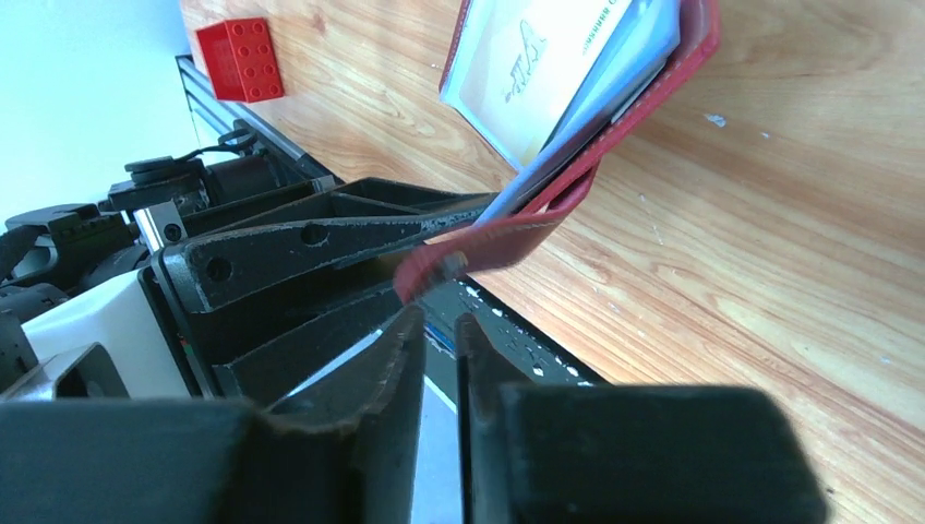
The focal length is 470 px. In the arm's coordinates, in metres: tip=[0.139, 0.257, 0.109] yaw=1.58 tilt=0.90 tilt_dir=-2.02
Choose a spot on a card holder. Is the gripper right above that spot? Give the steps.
Card holder: at (490, 246)
Going straight down, the gripper lands at: (610, 225)
Error right in the image ≈ 0.014 m, after correcting for the viewing angle (in raw pixels, the point is left of the landing spot)
Error up in the image ≈ 0.028 m, after correcting for the viewing angle (in raw pixels, the point is below the landing spot)
Image right, in the arm's axes = (cos(yaw), sin(yaw)) = (cos(1.58), sin(1.58)) = (-0.009, 1.000)
Image up, in the arm's axes = (-sin(yaw), cos(yaw)) = (-1.000, -0.009)
Move = error right · image right + error up · image up = 0.014 · (-0.009, 1.000) + 0.028 · (-1.000, -0.009) = (-0.028, 0.014) m
Goal = tip + move = (0.139, 0.257) + (-0.028, 0.014) = (0.111, 0.271) m
Distance to move = √((-0.028)² + 0.014²) = 0.031 m
Lined up (within 0.02 m)? 0.031 ≥ 0.02, so no
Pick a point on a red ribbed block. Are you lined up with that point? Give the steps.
Red ribbed block: at (236, 43)
Going straight down, the gripper lands at: (610, 225)
Error right in the image ≈ -0.331 m
Error up in the image ≈ 0.057 m
Image right, in the arm's axes = (cos(yaw), sin(yaw)) = (cos(1.58), sin(1.58)) = (-0.009, 1.000)
Image up, in the arm's axes = (-sin(yaw), cos(yaw)) = (-1.000, -0.009)
Move = error right · image right + error up · image up = -0.331 · (-0.009, 1.000) + 0.057 · (-1.000, -0.009) = (-0.054, -0.332) m
Goal = tip + move = (0.139, 0.257) + (-0.054, -0.332) = (0.085, -0.075) m
Distance to move = √((-0.054)² + (-0.332)²) = 0.336 m
Lined up (within 0.02 m)? 0.336 ≥ 0.02, so no
